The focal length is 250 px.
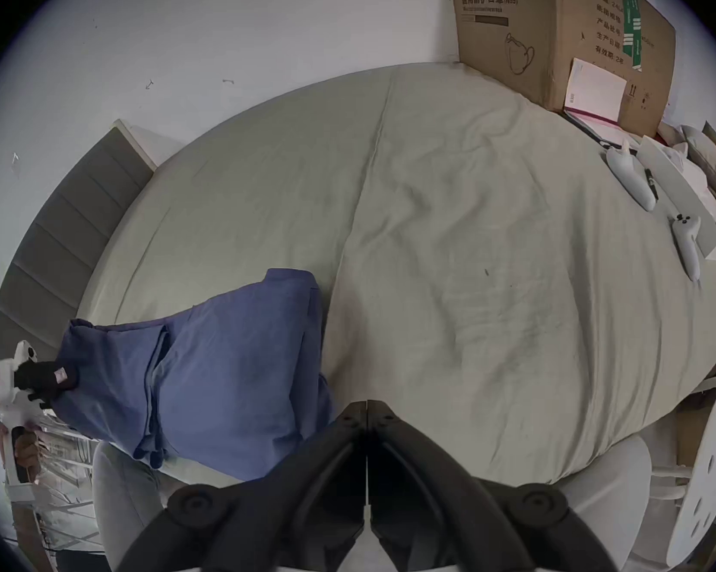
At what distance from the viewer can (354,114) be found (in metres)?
0.430

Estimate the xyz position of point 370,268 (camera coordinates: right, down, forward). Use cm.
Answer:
(1.2, -1.6, 22.4)

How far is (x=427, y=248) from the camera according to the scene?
22.1cm

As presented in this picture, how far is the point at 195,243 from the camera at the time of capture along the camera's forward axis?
332 mm

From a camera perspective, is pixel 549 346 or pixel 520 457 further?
pixel 549 346

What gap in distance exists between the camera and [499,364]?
0.156 meters

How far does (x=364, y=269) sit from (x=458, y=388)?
0.427ft

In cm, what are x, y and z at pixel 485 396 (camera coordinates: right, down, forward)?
(9.1, 7.8, 14.8)

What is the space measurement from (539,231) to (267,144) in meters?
0.524

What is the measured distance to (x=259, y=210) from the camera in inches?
12.63

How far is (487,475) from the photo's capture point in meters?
0.120

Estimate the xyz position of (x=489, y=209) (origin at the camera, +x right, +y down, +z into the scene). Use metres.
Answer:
(0.139, -0.083, 0.230)

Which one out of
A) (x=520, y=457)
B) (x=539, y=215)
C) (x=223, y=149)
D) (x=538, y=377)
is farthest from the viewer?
(x=223, y=149)

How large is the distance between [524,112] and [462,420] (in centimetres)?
56.0

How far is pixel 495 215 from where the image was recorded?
0.225m

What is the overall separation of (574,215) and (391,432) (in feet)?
0.989

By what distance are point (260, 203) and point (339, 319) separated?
23.2 centimetres

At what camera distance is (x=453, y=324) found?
0.593ft

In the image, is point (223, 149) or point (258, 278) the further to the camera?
point (223, 149)

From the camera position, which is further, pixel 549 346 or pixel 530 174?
pixel 530 174

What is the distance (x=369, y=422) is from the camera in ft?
0.274

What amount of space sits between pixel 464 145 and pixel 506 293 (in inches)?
9.60

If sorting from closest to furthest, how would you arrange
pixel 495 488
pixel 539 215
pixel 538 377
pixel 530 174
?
pixel 495 488 → pixel 538 377 → pixel 539 215 → pixel 530 174
